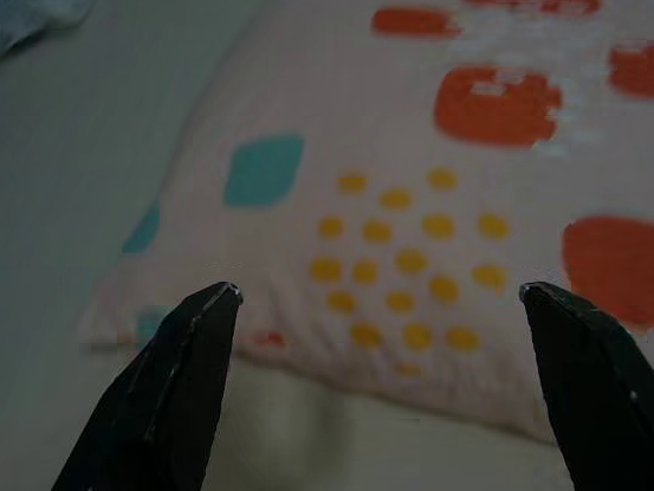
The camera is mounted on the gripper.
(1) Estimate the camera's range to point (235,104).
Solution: Roughly 31.6 cm.
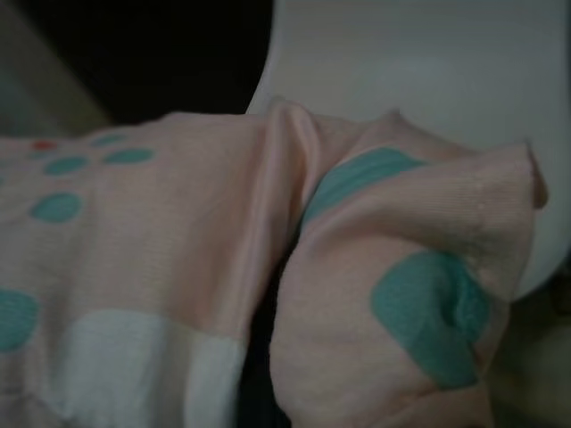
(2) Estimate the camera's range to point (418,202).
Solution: Roughly 6.5 cm.
